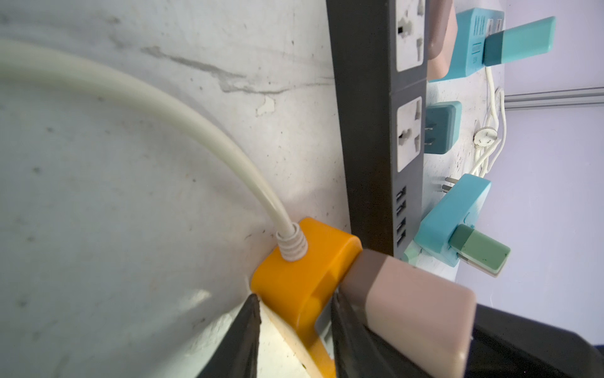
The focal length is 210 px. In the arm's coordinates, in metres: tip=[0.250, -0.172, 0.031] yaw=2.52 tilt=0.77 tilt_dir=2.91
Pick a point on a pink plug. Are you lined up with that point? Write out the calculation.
Pink plug: pixel (408, 307)
Spot straight below the gripper: (295, 309)
Error right in the image ≈ 0.021 m
Error up in the image ≈ 0.012 m
Image right, in the arm's axes = (cos(yaw), sin(yaw)) = (cos(2.52), sin(2.52)) = (-0.813, 0.582)
Image up, in the arm's axes = (-sin(yaw), cos(yaw)) = (-0.582, -0.813)
Move = error right × image right + error up × image up = 0.021 × (-0.813, 0.582) + 0.012 × (-0.582, -0.813) = (-0.024, 0.002) m
Target = tip + move = (0.250, -0.172) + (-0.024, 0.002) = (0.226, -0.170) m
Distance to move = √((-0.024)² + 0.002²) = 0.024 m
Lined up (within 0.02 m)? 0.024 ≥ 0.02, so no
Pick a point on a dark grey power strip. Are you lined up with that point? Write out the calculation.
Dark grey power strip: pixel (376, 131)
Spot straight below the gripper: (295, 309)
Error right in the image ≈ 0.054 m
Error up in the image ≈ 0.073 m
Image right, in the arm's axes = (cos(yaw), sin(yaw)) = (cos(2.52), sin(2.52)) = (-0.813, 0.582)
Image up, in the arm's axes = (-sin(yaw), cos(yaw)) = (-0.582, -0.813)
Move = error right × image right + error up × image up = 0.054 × (-0.813, 0.582) + 0.073 × (-0.582, -0.813) = (-0.086, -0.028) m
Target = tip + move = (0.250, -0.172) + (-0.086, -0.028) = (0.164, -0.200) m
Distance to move = √((-0.086)² + (-0.028)²) = 0.090 m
Lined up (within 0.02 m)? 0.090 ≥ 0.02, so no
